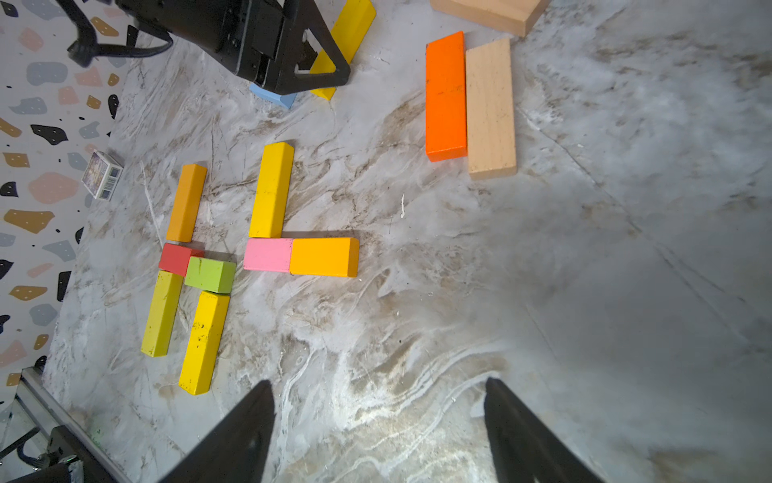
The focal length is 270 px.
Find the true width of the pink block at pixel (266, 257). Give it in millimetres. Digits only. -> 28
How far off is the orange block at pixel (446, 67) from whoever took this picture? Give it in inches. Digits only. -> 8
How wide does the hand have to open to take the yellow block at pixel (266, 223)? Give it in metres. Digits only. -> 0.03
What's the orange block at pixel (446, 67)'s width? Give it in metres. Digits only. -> 0.03
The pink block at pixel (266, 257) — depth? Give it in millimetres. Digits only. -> 248
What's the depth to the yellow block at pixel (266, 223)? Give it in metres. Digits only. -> 0.26
